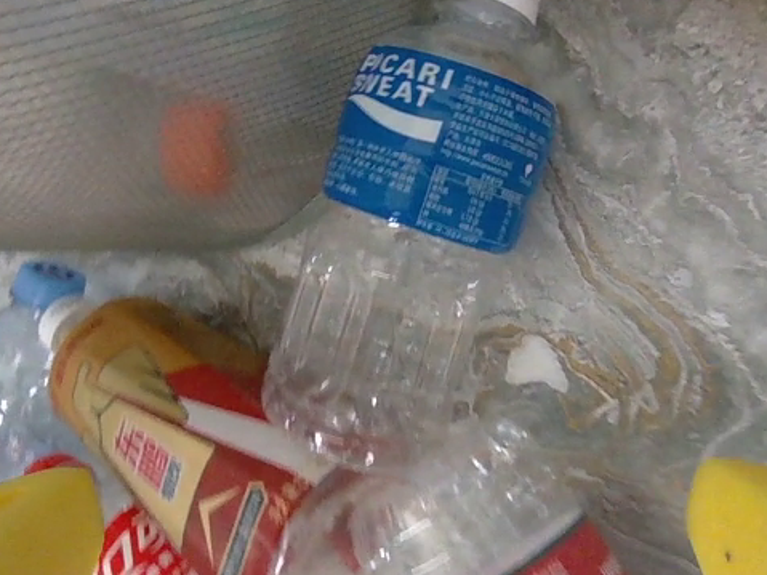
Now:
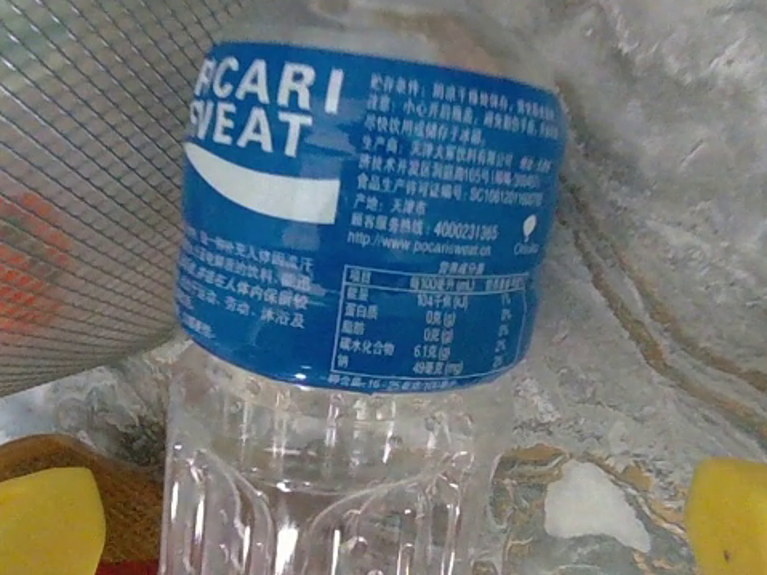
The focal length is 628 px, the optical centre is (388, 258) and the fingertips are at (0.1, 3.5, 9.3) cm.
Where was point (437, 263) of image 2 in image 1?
[481, 173]
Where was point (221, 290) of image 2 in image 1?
[367, 170]
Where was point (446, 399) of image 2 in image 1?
[470, 252]
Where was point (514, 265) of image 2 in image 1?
[517, 187]
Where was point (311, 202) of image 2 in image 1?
[426, 130]
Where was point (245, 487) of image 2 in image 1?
[354, 283]
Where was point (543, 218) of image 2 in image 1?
[536, 168]
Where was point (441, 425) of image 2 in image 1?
[464, 267]
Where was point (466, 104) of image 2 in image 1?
[509, 98]
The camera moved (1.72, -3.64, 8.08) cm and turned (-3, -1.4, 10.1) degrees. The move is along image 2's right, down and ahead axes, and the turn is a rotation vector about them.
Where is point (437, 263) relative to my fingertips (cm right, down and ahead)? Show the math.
In image 1: (481, 173)
Lens distortion: small
With the camera's turn undone = (481, 173) rotated by (3, 1.4, -10.1) degrees = (478, 122)
Disparity in y = 122 - 263 = -141 px
Pixels from centre = 122 - 258 = -136 px
Depth = (focal length * move down - pixels from centre * move ahead) / disparity = (628 * (-3.64) - (-136) * 8.08) / (-141) = (-2285.92 - (-1098.88)) / (-141) = -1187.04 / (-141) = 8.4 cm
Right of the camera = (x - centre x) * depth / focal length = (437 - 388) * 8.4 / 628 = 0.7 cm
Down from the camera = (y - centre y) * depth / focal length = (263 - 258) * 8.4 / 628 = 0.1 cm
Offset = (right, down, depth) - fingertips = (0.7, 0.1, 8.4) - (0.1, 3.5, 9.3) = (0.6, -3.4, -0.9) cm
Would the fingertips close on that exact spot? no
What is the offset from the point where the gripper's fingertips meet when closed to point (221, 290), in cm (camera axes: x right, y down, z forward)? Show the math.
In image 1: (367, 170)
Lens distortion: small
With the camera's turn undone = (367, 170) rotated by (3, 1.4, -10.1) degrees = (364, 140)
Disparity in y = 140 - 290 = -150 px
Pixels from centre = 140 - 258 = -118 px
Depth = (focal length * move down - pixels from centre * move ahead) / disparity = (628 * (-3.64) - (-118) * 8.08) / (-150) = (-2285.92 - (-953.44)) / (-150) = -1332.48 / (-150) = 8.9 cm
Right of the camera = (x - centre x) * depth / focal length = (221 - 388) * 8.9 / 628 = -2.4 cm
Down from the camera = (y - centre y) * depth / focal length = (290 - 258) * 8.9 / 628 = 0.5 cm
Offset = (right, down, depth) - fingertips = (-2.4, 0.5, 8.9) - (0.1, 3.5, 9.3) = (-2.5, -3.0, -0.4) cm
Would the fingertips close on that exact spot? no
